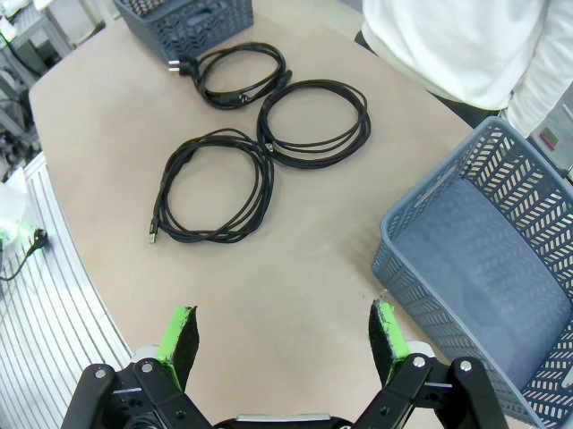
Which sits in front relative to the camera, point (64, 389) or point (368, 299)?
Point (368, 299)
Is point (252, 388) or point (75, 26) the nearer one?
Point (252, 388)
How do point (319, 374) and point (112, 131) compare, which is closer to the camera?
Point (319, 374)
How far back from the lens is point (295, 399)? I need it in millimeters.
337 millimeters
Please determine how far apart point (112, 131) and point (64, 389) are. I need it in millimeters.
517 millimeters
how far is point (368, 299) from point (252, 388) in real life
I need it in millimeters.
174 millimeters
